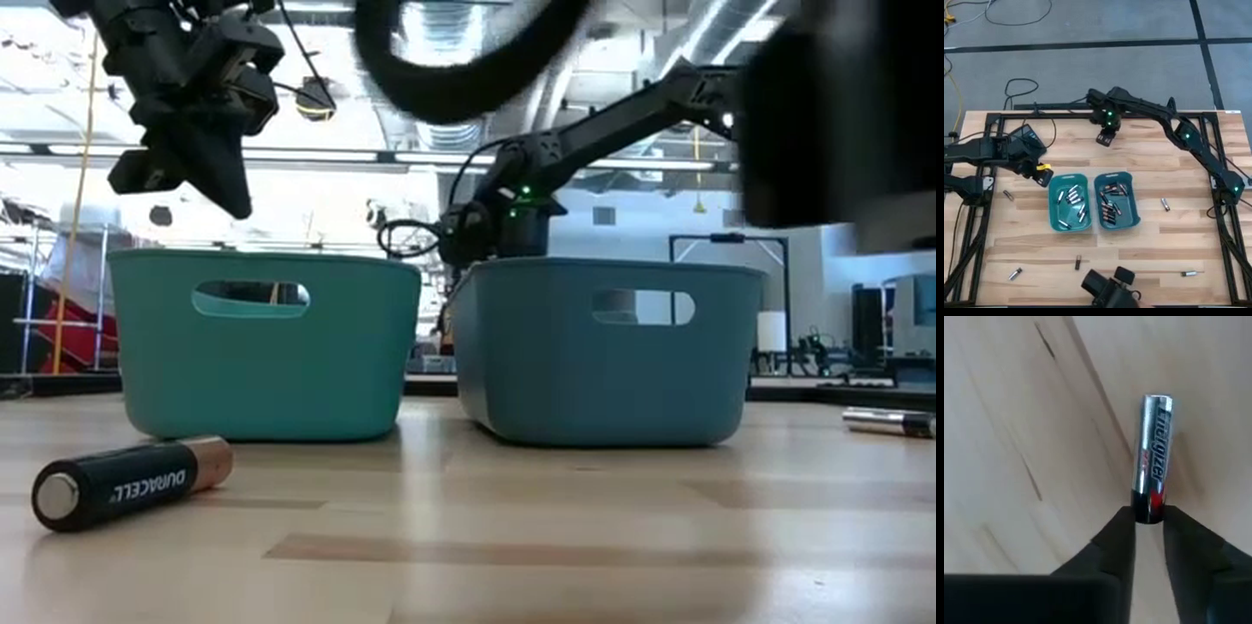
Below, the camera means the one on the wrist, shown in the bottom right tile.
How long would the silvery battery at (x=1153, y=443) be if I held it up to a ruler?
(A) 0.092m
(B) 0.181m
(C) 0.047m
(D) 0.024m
(C)
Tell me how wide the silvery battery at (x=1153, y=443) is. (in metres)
0.011m
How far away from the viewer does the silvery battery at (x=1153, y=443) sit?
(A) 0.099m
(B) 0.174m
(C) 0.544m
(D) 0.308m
(A)
